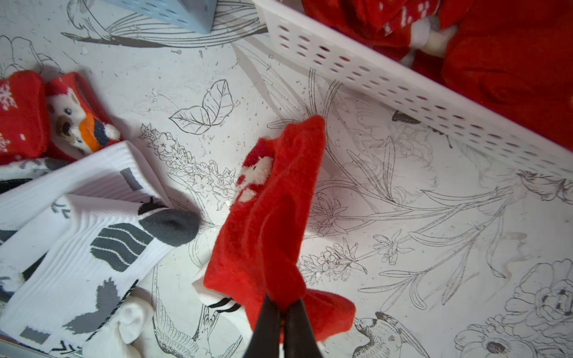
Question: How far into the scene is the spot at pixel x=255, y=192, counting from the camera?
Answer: The spot at pixel x=255, y=192 sits about 0.129 m away.

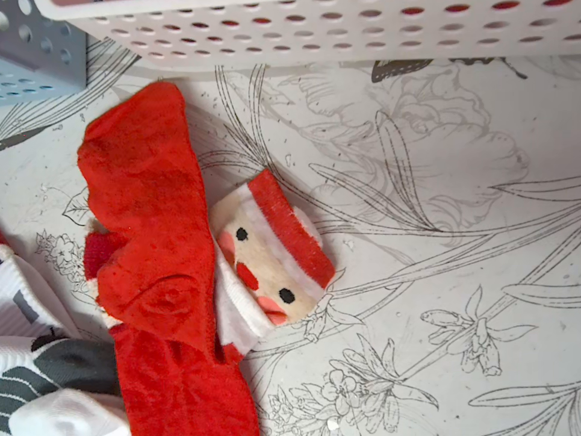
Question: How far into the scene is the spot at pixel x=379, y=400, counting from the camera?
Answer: The spot at pixel x=379, y=400 sits about 0.216 m away.

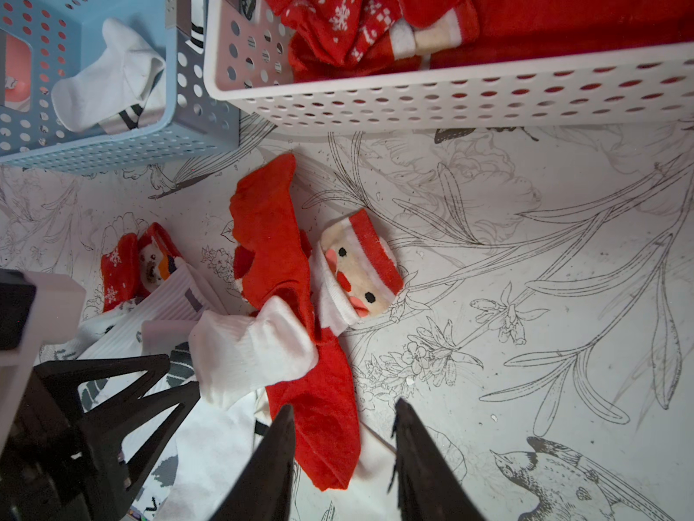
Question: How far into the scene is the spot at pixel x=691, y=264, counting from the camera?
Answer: The spot at pixel x=691, y=264 sits about 0.171 m away.

